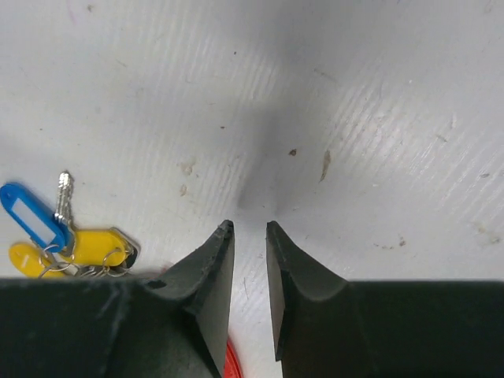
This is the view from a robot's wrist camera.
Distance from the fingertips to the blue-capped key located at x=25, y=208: 134 mm.
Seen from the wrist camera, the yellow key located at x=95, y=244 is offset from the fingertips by 91 mm to the left.
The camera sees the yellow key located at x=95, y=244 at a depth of 179 mm.
